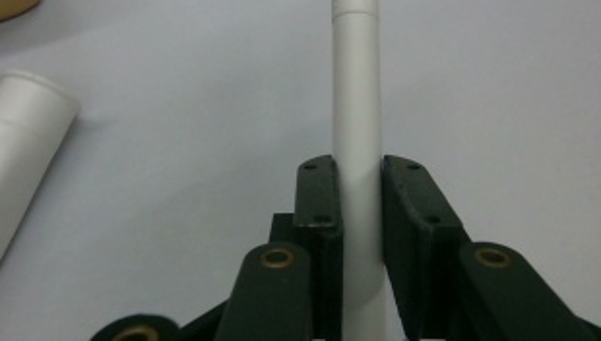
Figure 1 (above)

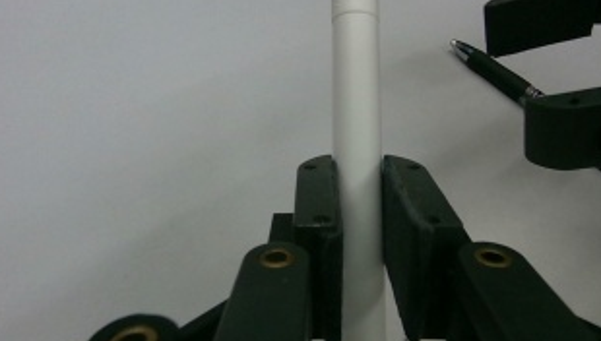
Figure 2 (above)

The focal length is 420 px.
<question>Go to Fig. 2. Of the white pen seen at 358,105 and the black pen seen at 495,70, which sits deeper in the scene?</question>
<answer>My answer is the black pen.</answer>
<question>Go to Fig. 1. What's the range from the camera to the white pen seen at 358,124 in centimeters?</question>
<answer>Maybe 8.9 centimetres.</answer>
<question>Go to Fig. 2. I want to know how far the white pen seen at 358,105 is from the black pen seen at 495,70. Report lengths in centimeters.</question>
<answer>roughly 18.7 centimetres</answer>
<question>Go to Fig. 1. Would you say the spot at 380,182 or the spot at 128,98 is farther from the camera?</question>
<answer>The spot at 128,98 is the more distant one.</answer>
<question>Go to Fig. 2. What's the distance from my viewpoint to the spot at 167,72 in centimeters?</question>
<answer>22.5 centimetres, roughly.</answer>
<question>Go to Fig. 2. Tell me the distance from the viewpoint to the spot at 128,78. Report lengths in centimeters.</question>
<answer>About 22.0 centimetres from the camera.</answer>
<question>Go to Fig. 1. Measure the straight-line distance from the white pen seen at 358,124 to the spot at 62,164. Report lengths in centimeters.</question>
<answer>Just about 12.1 centimetres.</answer>
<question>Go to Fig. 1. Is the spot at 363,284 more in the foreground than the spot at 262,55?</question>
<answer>Yes.</answer>
